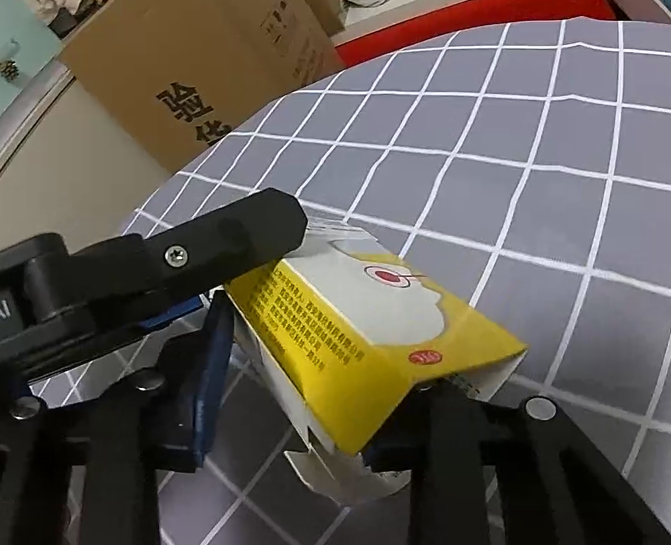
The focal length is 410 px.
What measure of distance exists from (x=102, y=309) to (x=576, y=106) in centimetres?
17.8

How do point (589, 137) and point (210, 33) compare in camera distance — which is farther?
point (210, 33)

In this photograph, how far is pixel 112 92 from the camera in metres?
0.772

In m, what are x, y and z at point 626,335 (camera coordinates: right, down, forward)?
(0.084, 0.022, 0.097)

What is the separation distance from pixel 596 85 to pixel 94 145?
987mm

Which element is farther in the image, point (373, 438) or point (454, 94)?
point (454, 94)

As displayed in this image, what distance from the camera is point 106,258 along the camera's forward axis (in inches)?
2.89

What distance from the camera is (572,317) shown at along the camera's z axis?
10.9 centimetres

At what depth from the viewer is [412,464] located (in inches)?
2.95

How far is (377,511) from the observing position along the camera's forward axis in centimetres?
10.8

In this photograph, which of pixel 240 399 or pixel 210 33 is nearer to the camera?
pixel 240 399

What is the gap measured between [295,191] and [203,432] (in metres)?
0.143

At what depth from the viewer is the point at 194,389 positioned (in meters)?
0.081

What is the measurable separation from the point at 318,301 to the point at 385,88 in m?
0.157

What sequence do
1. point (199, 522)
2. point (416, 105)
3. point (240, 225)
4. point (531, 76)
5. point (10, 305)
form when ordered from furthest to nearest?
point (416, 105) > point (531, 76) > point (199, 522) > point (240, 225) > point (10, 305)

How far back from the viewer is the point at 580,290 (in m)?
0.111

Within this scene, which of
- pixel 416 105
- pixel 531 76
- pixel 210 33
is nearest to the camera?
pixel 531 76

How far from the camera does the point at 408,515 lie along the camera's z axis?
0.103 m

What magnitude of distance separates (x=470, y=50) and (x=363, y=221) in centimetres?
11.5

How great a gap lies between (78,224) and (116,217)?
0.107 meters

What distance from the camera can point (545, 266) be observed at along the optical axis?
0.398 feet

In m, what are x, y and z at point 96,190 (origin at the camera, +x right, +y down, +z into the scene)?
(-0.551, -0.173, 0.829)

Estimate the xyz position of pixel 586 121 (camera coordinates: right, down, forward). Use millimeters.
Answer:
(103, -54, 135)
